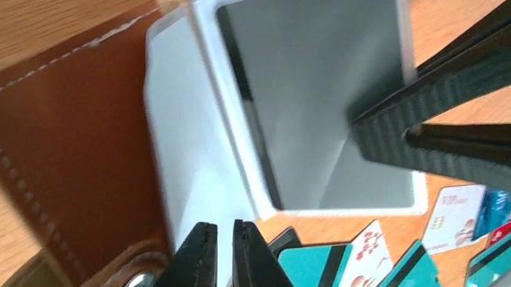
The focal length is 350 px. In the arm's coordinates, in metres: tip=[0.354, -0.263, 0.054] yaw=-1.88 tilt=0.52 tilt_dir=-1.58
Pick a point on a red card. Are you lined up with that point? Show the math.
Red card: at (502, 231)
Spot straight below the gripper: (178, 184)
Gap right in the picture ≈ 0.289 m
Gap up in the picture ≈ -0.120 m
Picture right, in the arm's axes = (cos(yaw), sin(yaw)) = (cos(-1.88), sin(-1.88)) = (-0.304, -0.953)
Picture up, in the arm's axes = (-sin(yaw), cos(yaw)) = (0.953, -0.304)
Move = gap right · picture right + gap up · picture up = 0.289 · (-0.304, -0.953) + (-0.120) · (0.953, -0.304) = (-0.202, -0.239) m
Target = tip + move = (0.354, -0.263) + (-0.202, -0.239) = (0.152, -0.502) m
Length of the move = √((-0.202)² + (-0.239)²) = 0.313 m
Lined up (within 0.02 m)? 0.313 ≥ 0.02, so no
